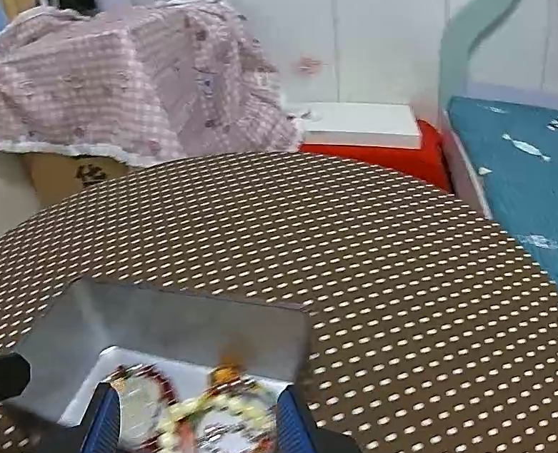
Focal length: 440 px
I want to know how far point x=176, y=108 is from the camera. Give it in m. roughly 1.06m
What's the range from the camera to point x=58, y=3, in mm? roughly 1213mm
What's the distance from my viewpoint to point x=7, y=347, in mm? roughly 281mm
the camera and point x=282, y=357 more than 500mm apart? no
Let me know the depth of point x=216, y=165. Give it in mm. roughly 501mm
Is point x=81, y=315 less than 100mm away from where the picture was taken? no
